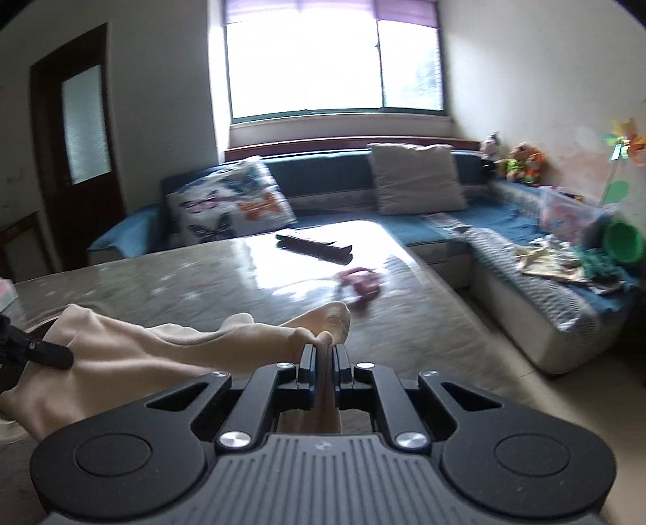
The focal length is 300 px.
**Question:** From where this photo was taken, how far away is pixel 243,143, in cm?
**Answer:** 234.6 centimeters.

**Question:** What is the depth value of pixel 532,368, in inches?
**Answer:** 39.4 inches.

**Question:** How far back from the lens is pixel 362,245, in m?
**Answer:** 0.542 meters.

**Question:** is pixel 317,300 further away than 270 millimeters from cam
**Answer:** Yes.

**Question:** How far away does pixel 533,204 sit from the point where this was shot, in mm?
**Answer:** 1480 millimeters.

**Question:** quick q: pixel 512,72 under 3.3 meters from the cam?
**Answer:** Yes.

